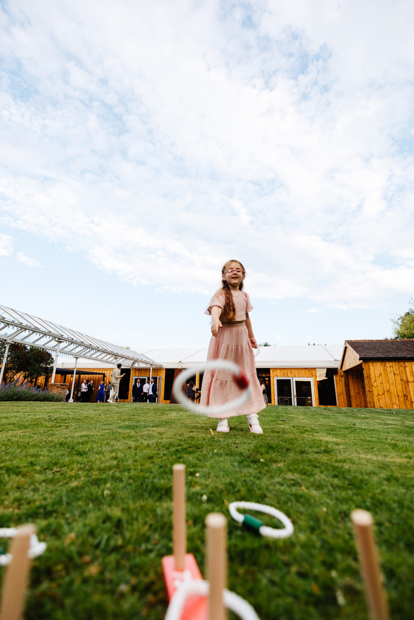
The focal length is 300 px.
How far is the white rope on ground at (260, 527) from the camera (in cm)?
150.7
